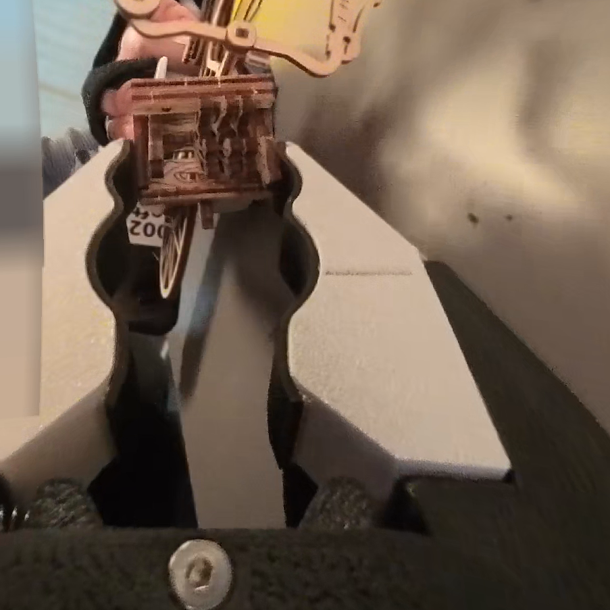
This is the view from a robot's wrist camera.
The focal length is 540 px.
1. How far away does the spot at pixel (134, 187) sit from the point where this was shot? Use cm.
Its depth is about 12.4 cm.
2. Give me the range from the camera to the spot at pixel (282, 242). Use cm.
The spot at pixel (282, 242) sits about 10.7 cm away.
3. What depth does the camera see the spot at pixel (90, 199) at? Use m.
0.101 m from the camera.
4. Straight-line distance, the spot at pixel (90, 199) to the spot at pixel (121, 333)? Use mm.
Approximately 37 mm.
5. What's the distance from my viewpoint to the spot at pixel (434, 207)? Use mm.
Around 153 mm.
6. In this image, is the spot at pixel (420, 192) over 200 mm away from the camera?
no
